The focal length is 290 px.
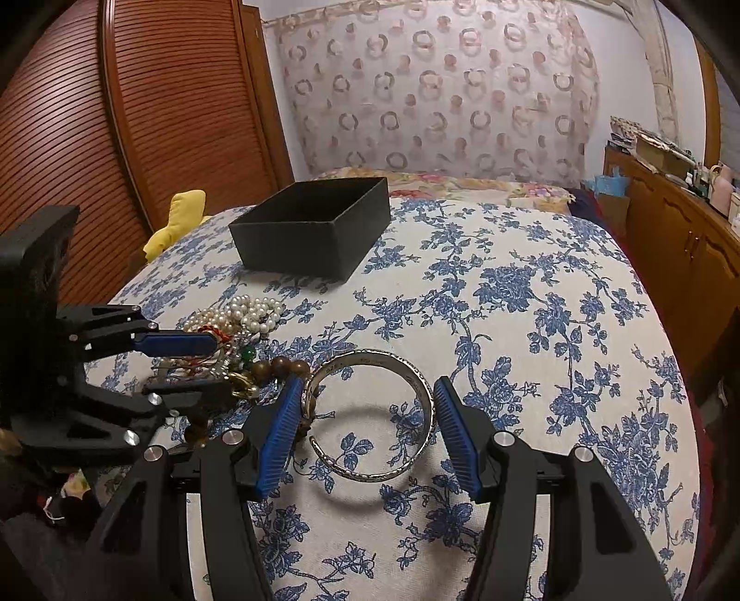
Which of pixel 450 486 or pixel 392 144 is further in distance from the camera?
pixel 392 144

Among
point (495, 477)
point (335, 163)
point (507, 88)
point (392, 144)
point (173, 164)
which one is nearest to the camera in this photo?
point (495, 477)

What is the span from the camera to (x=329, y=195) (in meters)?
0.331

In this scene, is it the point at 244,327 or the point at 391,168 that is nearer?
the point at 244,327

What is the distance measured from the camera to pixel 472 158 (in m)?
1.739

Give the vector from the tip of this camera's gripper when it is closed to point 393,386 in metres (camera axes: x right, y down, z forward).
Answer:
(0.014, 0.007, 0.033)

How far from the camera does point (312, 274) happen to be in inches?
10.12

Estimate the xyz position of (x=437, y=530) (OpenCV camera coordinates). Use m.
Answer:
(0.031, 0.098, 0.097)

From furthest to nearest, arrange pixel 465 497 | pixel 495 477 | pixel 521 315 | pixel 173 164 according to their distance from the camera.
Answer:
pixel 173 164, pixel 521 315, pixel 465 497, pixel 495 477

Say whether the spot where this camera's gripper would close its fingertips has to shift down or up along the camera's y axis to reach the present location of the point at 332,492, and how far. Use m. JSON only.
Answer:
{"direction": "down", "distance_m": 0.052}

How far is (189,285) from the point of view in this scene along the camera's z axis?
0.971 ft

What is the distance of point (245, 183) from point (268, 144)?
0.909 ft

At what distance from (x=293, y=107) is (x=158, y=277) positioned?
7.243 ft

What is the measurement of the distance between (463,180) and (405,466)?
4.438ft

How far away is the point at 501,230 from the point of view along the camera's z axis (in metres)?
0.285

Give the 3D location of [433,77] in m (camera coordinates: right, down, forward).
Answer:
(0.440, -1.598, 1.414)

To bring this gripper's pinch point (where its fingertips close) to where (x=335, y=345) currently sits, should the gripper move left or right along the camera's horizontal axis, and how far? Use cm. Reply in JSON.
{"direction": "left", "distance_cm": 2.4}

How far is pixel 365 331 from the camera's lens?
0.657 feet

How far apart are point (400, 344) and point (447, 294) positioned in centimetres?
6.0

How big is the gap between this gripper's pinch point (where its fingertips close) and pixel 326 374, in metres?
0.023

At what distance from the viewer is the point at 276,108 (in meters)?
1.728

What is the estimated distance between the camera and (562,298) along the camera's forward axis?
19.4 centimetres

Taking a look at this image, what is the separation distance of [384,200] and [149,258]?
0.604 meters

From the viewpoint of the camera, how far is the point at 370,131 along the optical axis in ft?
6.000

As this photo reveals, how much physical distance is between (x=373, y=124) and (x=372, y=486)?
2.227 meters

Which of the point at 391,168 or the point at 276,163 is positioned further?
the point at 391,168

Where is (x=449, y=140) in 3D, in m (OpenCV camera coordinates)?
(0.575, -1.219, 1.708)
